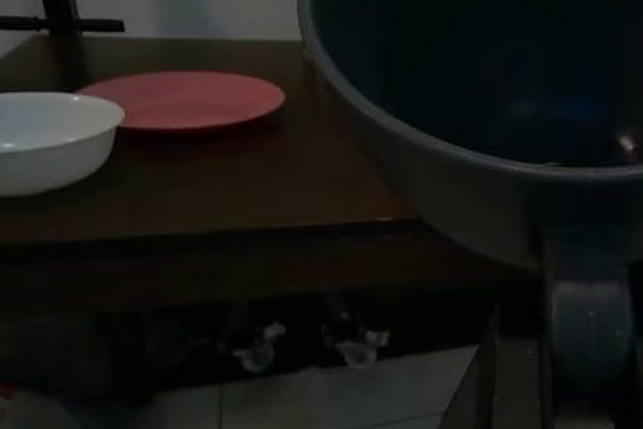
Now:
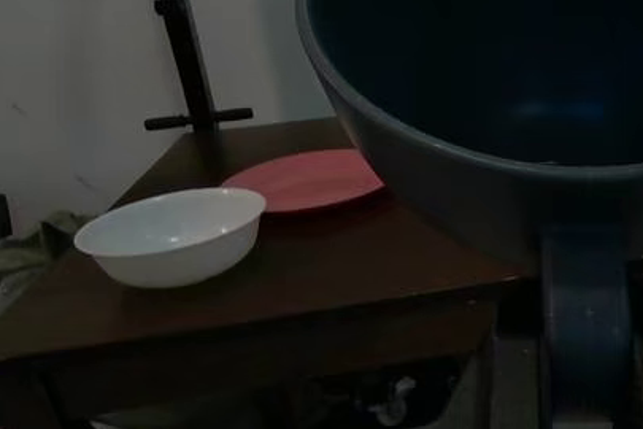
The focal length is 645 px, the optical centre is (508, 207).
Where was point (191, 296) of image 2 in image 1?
[26, 208]
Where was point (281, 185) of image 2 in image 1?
[148, 101]
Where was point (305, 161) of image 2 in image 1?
[178, 80]
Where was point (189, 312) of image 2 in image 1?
[22, 225]
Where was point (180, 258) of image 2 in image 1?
[14, 164]
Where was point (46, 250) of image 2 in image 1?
out of view
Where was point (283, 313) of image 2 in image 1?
[135, 235]
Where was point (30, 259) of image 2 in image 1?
out of view
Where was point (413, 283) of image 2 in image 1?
[285, 216]
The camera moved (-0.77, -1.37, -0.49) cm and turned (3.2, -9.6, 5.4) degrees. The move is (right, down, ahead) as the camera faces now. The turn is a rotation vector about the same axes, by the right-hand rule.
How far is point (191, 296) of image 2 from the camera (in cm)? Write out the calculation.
In image 1: (26, 208)
Lens distortion: too large to triangulate
Depth by eye ≈ 51.6 cm
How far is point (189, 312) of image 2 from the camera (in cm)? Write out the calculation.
In image 1: (22, 225)
Lens distortion: too large to triangulate
Depth by eye ≈ 49.1 cm
